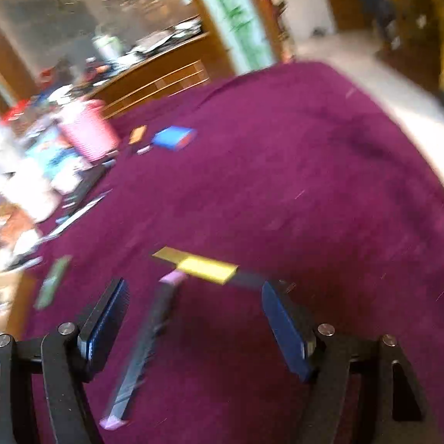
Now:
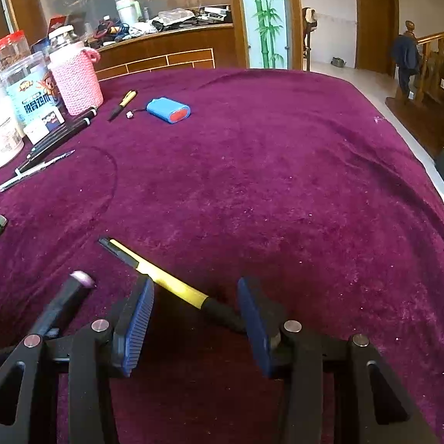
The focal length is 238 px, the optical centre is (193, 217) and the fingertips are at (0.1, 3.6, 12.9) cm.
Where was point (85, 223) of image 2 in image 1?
[134, 246]
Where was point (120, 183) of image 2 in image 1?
[153, 208]
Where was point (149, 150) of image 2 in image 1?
[168, 175]
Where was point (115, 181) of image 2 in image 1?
[148, 208]
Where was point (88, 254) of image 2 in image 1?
[147, 268]
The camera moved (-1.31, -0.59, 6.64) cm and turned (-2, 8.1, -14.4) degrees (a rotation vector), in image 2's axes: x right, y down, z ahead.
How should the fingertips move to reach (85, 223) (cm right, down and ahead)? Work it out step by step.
Same point in image 1: (134, 246)
Lens distortion: small
With the camera's turn undone = (134, 246) rotated by (2, -8.1, 14.4) degrees = (93, 218)
Disparity in x = 93 - 85 = 8 px, too small to triangulate
Depth by eye ≈ 22.4 cm
Right of the camera ≈ -11.1 cm
Down from the camera ≈ 0.5 cm
Offset = (right, down, depth) - fingertips = (-11.1, 0.5, 22.4) - (0.1, 3.6, 12.9) = (-11.2, -3.1, 9.5) cm
Between the fingers? no
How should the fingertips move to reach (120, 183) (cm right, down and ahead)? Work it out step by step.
Same point in image 1: (153, 208)
Lens distortion: small
With the camera's turn undone = (153, 208) rotated by (2, -8.1, 14.4) degrees = (122, 185)
Disparity in x = 122 - 120 = 2 px, too small to triangulate
Depth by eye ≈ 25.9 cm
Right of the camera ≈ -8.3 cm
Down from the camera ≈ -3.9 cm
Offset = (right, down, depth) - fingertips = (-8.3, -3.9, 25.9) - (0.1, 3.6, 12.9) = (-8.4, -7.5, 13.0) cm
Between the fingers? no
